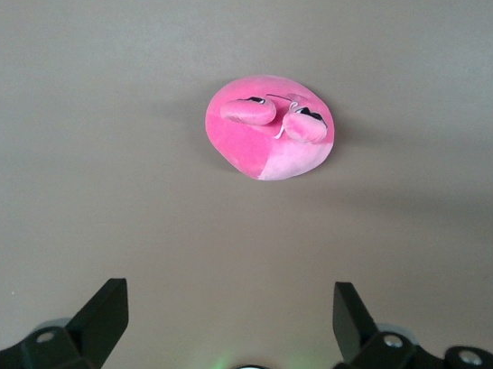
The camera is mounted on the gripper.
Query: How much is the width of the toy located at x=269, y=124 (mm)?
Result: 180 millimeters
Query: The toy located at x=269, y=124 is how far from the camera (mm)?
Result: 422 millimeters
